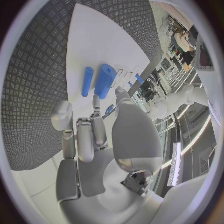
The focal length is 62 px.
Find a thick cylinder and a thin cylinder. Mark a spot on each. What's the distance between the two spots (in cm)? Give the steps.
Thick cylinder: at (105, 80), depth ≈ 11.1 cm
Thin cylinder: at (87, 81), depth ≈ 9.7 cm
Gap in the image plane ≈ 3.0 cm
Depth gap = 11.1 - 9.7 = 1.4 cm
Straight-line distance = sqrt(gap in the image plane^2 + depth gap^2) = sqrt(3.0^2 + 1.4^2) = 3.3 cm
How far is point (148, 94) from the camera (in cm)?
158.7
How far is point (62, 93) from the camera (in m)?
0.094
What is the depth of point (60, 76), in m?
0.072
